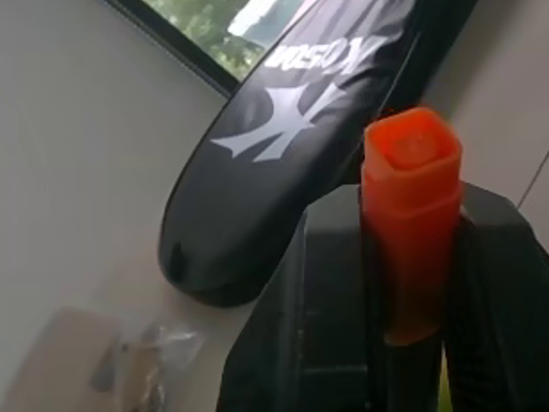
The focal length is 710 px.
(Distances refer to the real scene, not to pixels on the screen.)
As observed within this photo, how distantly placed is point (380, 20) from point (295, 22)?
0.474 ft

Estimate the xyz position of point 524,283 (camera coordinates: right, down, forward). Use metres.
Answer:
(0.025, 0.008, 0.070)

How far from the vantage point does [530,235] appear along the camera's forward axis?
76 millimetres

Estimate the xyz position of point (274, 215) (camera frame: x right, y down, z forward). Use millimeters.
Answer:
(1, 5, 418)

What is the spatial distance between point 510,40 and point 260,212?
17.6cm

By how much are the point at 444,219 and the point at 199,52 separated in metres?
0.878

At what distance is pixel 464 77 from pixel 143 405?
0.831 feet

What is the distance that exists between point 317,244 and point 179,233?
0.433m

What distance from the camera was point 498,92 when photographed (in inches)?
14.03

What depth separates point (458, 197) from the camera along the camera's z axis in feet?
0.260

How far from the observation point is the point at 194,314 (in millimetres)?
463

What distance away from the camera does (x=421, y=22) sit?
392 mm

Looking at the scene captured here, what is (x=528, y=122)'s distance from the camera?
0.324 meters

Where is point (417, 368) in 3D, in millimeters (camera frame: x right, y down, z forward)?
(19, 22, 95)

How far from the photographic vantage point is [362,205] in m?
0.084

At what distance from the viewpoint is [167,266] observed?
1.625 feet

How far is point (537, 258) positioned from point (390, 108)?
32.9 centimetres

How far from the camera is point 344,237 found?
7.9 cm
